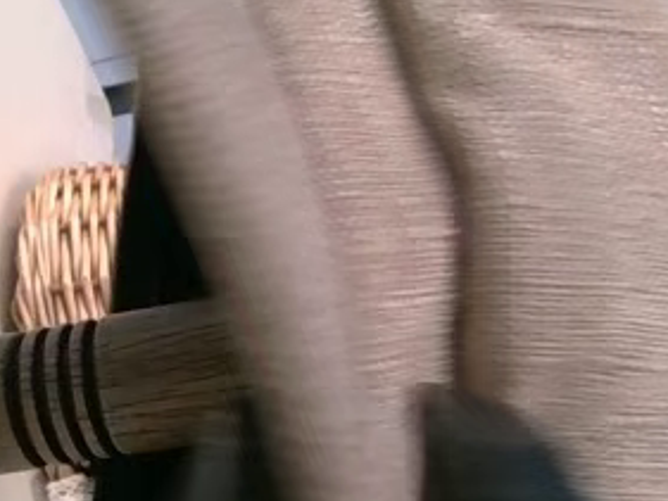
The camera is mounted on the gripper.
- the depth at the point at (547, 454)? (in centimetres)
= 7.7
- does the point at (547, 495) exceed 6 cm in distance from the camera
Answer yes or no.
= Yes.
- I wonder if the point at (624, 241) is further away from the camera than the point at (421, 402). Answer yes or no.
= Yes.
